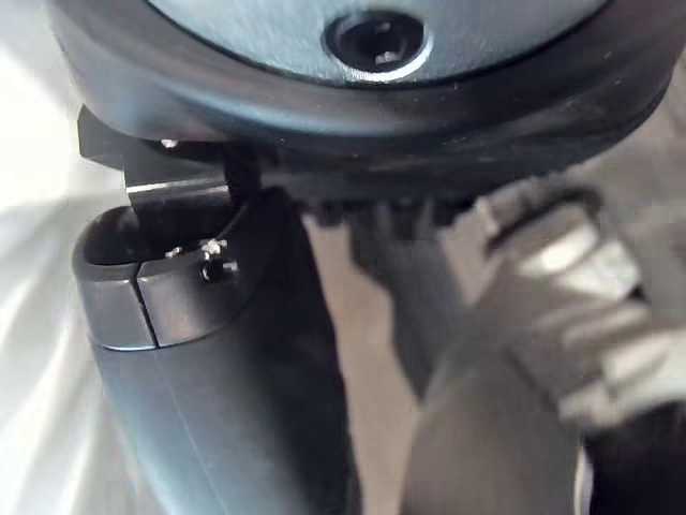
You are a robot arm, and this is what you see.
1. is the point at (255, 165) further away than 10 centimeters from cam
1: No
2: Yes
1
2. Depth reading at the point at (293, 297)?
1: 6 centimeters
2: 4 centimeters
1
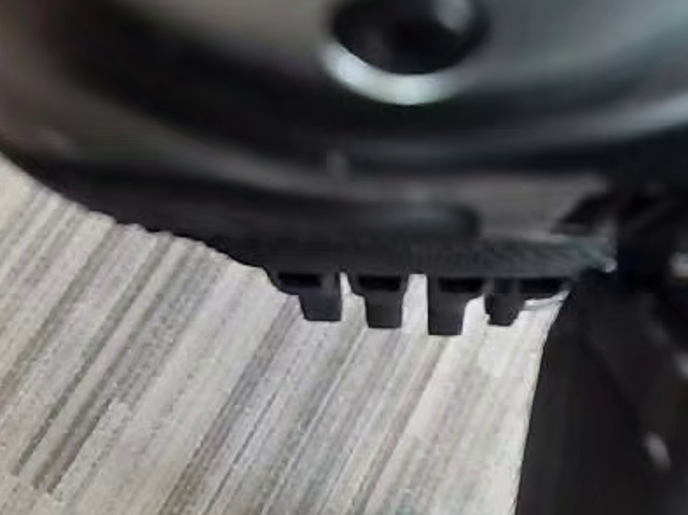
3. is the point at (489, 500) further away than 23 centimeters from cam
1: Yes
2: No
1
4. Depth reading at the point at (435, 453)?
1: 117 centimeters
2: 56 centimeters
2
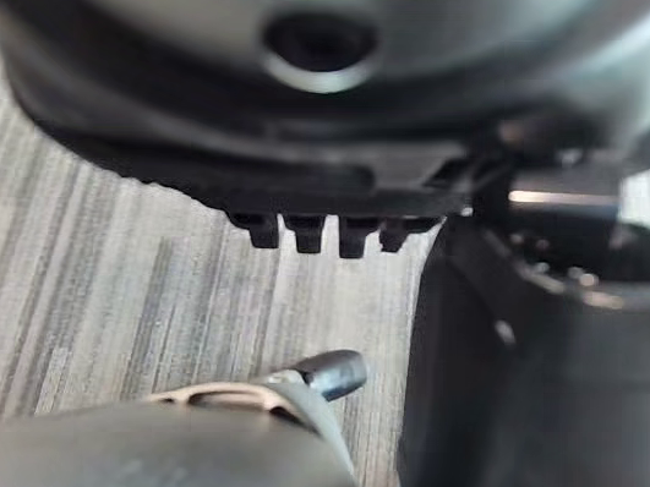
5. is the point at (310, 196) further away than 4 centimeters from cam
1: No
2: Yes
2
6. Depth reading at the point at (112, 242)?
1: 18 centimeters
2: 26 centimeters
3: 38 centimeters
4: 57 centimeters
4
